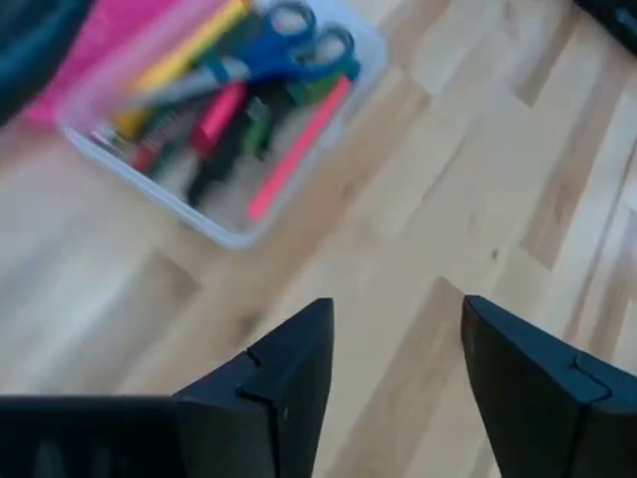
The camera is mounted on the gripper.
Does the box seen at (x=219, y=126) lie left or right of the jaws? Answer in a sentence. Compared with the jaws, the box seen at (x=219, y=126) is off to the left.
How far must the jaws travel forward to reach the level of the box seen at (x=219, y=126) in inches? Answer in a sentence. The fingertips would come level with the box seen at (x=219, y=126) after a forward move of 8 inches.
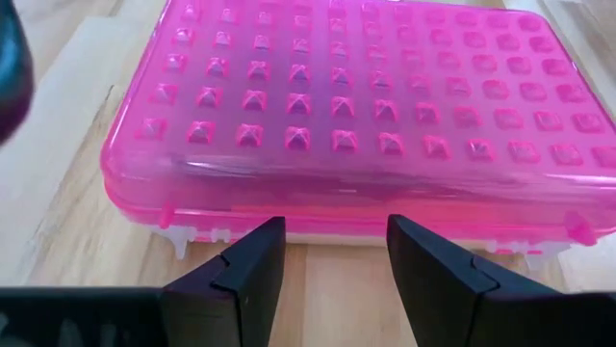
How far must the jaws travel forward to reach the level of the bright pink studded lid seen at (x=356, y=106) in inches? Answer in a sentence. The fingertips would come level with the bright pink studded lid seen at (x=356, y=106) after a forward move of 1 inch.
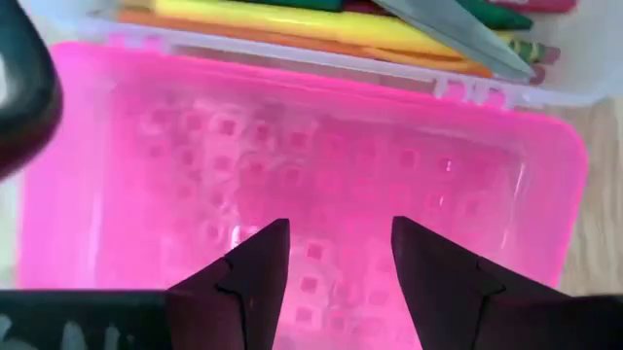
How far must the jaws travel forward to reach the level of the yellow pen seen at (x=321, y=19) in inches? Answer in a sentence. The fingertips would come level with the yellow pen seen at (x=321, y=19) after a forward move of 2 inches.
